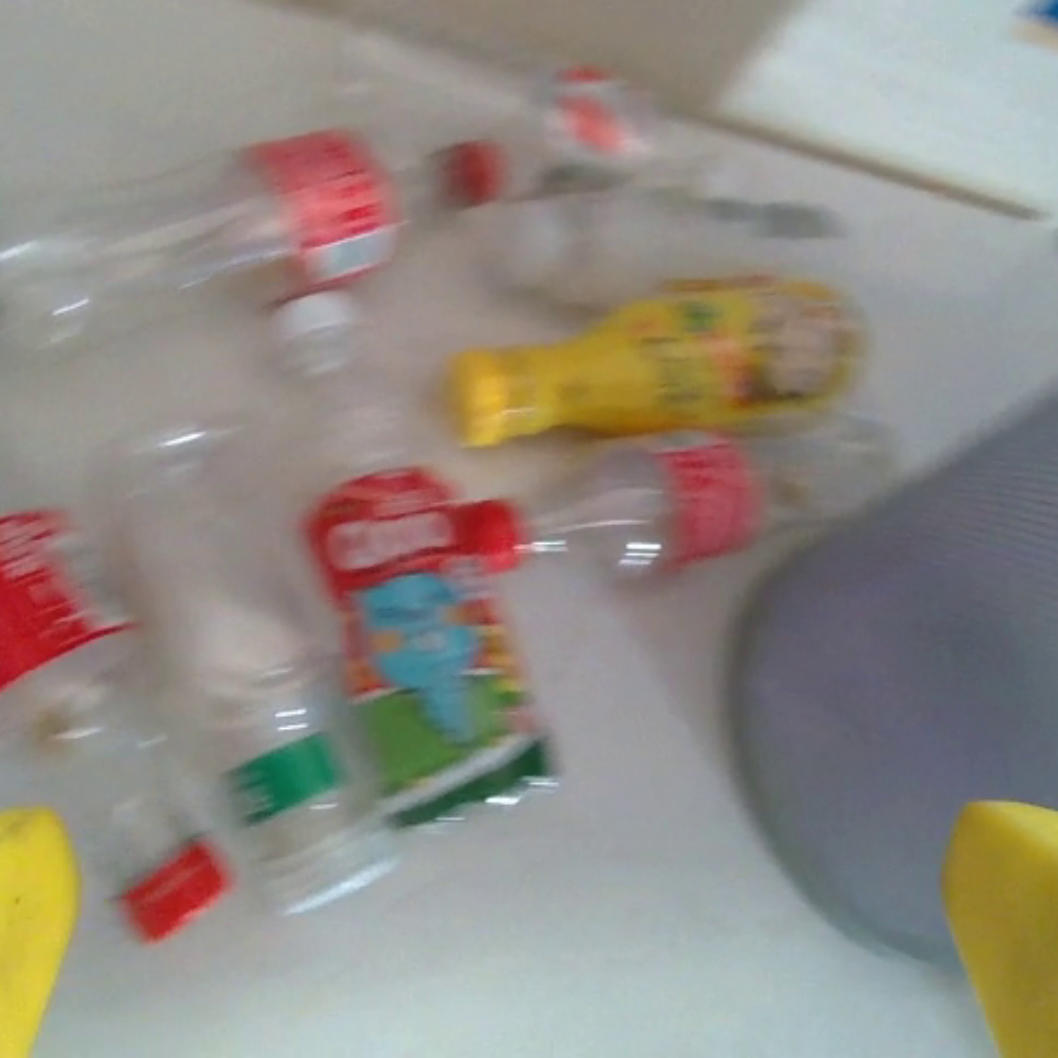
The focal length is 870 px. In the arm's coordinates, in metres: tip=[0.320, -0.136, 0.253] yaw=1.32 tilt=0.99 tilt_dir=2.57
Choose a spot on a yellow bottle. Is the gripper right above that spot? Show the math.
Yellow bottle: at (668, 364)
Going straight down, the gripper lands at: (204, 928)
Gap right in the image: about 0.161 m
Gap up in the image: about 0.232 m
Image right, in the arm's axes = (cos(yaw), sin(yaw)) = (cos(1.32), sin(1.32)) = (0.248, 0.969)
Image up, in the arm's axes = (-sin(yaw), cos(yaw)) = (-0.969, 0.248)
Move = gap right * image right + gap up * image up = 0.161 * (0.248, 0.969) + 0.232 * (-0.969, 0.248) = (-0.185, 0.214) m
New position = tip + move = (0.320, -0.136) + (-0.185, 0.214) = (0.135, 0.078) m
Length of the move = sqrt((-0.185)^2 + 0.214^2) = 0.283 m
Lined up (within 0.02 m)? 0.283 >= 0.02, so no
